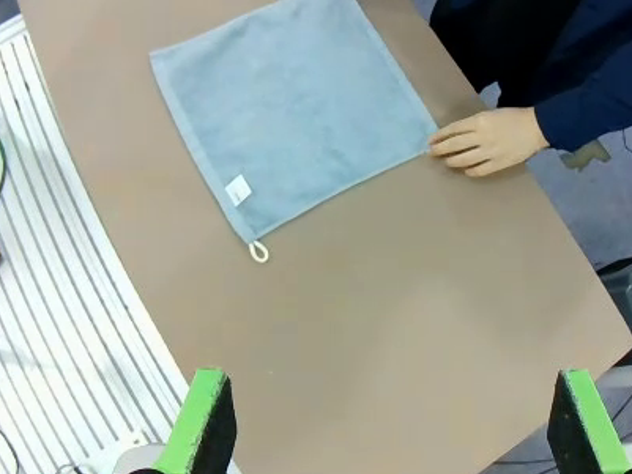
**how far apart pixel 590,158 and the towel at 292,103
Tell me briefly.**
That's roughly 1443mm.

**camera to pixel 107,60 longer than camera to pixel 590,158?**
no

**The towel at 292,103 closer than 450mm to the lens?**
no

